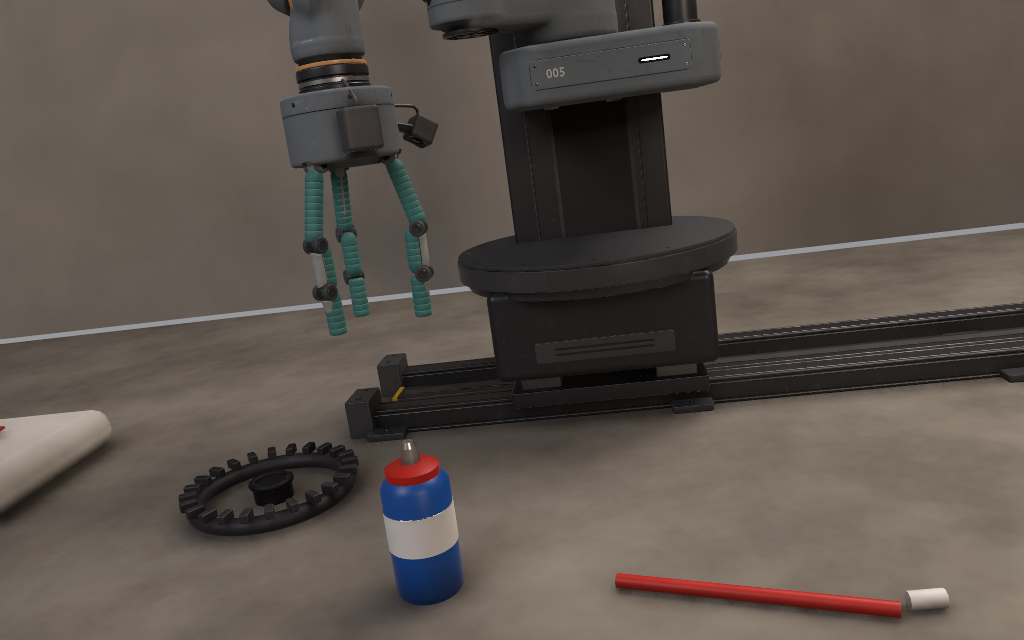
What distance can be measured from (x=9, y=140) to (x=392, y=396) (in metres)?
1.766

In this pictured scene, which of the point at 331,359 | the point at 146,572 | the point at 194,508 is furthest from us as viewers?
the point at 331,359

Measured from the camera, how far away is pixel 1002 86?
2187mm

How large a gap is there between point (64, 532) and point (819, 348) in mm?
1136

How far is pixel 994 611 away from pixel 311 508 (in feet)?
2.381

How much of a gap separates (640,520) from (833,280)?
119.7 centimetres

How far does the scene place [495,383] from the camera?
1.369 m

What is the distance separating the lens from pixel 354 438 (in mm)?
1270

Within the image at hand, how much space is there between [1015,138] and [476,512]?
2002 millimetres

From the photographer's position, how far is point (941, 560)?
2.473 feet

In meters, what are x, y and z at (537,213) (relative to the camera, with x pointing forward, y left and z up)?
(1.345, -0.042, 0.174)

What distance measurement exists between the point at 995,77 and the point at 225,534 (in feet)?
7.256

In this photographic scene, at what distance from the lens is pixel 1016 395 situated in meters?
1.102

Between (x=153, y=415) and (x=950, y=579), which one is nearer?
(x=950, y=579)

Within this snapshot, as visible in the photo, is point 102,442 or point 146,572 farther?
point 102,442

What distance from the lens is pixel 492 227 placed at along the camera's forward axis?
239.8 centimetres

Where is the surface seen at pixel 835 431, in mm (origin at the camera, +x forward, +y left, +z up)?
(1066, -420, -145)

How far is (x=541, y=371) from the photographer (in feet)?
3.906

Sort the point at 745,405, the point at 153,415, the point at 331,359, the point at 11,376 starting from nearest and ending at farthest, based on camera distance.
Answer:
1. the point at 745,405
2. the point at 153,415
3. the point at 331,359
4. the point at 11,376

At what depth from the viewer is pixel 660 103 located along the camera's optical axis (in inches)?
50.68

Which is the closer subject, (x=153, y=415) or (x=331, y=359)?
(x=153, y=415)

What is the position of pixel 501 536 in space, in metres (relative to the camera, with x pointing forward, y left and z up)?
(0.910, 0.012, -0.240)

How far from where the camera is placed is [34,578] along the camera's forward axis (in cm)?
96.1
